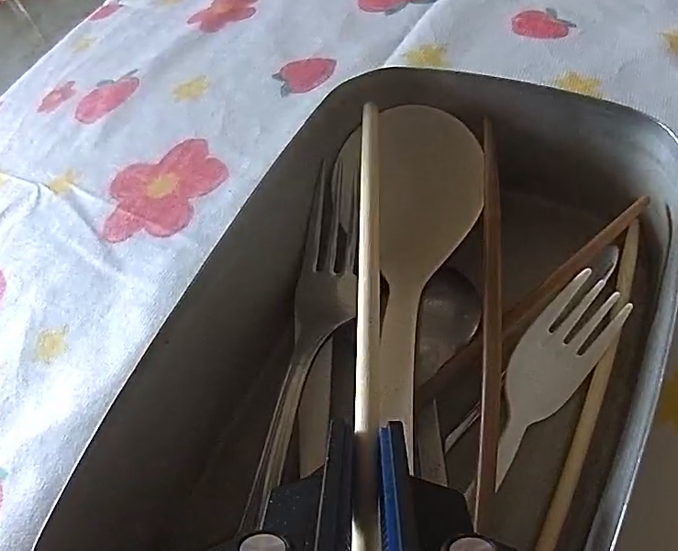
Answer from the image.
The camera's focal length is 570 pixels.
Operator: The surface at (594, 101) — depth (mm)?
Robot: The surface at (594, 101) sits about 161 millimetres away.
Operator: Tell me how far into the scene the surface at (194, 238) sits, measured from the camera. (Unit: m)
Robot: 0.239 metres from the camera.
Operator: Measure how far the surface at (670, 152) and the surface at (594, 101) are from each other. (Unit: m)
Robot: That's roughly 0.030 metres.
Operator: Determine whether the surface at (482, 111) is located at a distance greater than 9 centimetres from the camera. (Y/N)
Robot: Y
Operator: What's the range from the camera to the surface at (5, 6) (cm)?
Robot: 60.9 centimetres, roughly.
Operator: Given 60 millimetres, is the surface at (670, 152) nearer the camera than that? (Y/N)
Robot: N
